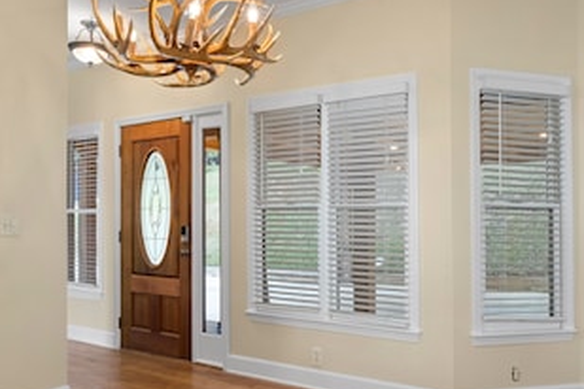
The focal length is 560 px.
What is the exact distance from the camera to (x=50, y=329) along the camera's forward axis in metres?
3.80

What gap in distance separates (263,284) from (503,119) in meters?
2.20

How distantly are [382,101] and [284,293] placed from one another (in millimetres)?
1661

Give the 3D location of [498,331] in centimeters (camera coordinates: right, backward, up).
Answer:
(140, -367, -93)

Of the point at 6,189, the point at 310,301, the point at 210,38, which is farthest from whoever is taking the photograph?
the point at 310,301

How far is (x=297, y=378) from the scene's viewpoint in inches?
167

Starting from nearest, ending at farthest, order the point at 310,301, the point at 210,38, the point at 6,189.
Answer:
the point at 210,38, the point at 6,189, the point at 310,301

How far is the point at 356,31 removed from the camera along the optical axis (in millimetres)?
4091

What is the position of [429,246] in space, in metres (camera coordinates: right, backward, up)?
(0.94, -3.72, -0.36)

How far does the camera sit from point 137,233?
18.0ft

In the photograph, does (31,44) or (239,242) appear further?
(239,242)

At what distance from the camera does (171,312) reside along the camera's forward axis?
519 cm

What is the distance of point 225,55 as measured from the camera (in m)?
2.30

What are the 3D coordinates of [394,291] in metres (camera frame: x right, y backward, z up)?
(0.73, -3.87, -0.69)

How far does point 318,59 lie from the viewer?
427cm

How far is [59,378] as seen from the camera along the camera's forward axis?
12.6 ft

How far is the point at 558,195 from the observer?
3794mm

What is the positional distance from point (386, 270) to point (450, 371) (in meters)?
0.80

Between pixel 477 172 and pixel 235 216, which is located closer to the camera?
pixel 477 172

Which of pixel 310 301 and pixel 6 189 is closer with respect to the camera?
pixel 6 189

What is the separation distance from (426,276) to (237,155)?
186cm

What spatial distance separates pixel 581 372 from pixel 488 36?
242 centimetres

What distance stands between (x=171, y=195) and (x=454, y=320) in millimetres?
2852
